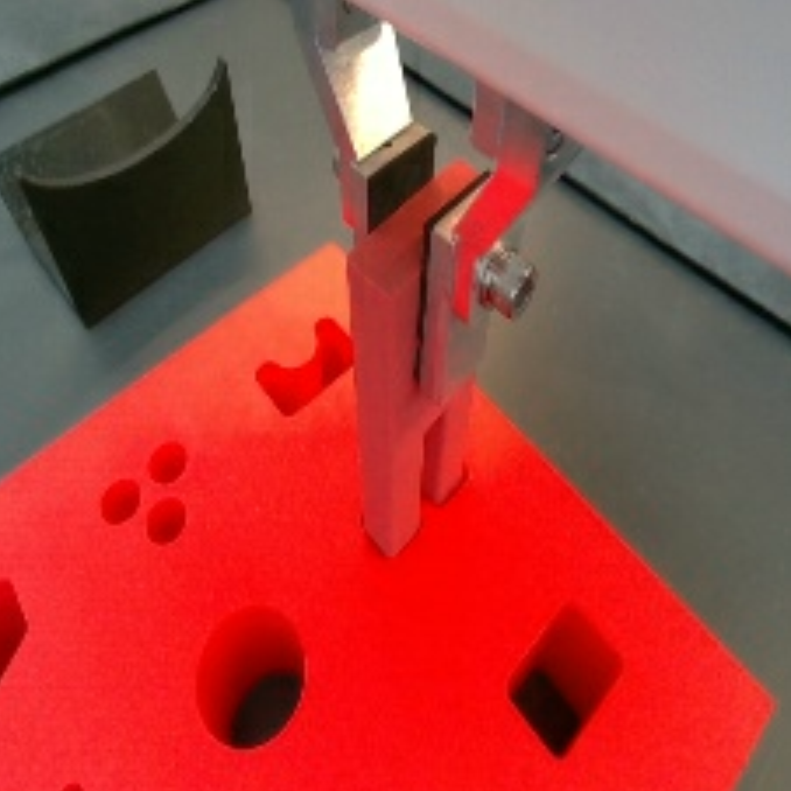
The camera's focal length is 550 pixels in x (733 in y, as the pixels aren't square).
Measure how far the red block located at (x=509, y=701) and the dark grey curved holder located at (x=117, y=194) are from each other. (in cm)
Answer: 26.8 cm
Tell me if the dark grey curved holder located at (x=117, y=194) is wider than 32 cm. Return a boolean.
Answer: False
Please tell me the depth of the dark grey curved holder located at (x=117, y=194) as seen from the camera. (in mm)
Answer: 288 mm
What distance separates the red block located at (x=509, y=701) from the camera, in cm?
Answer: 17.2 cm
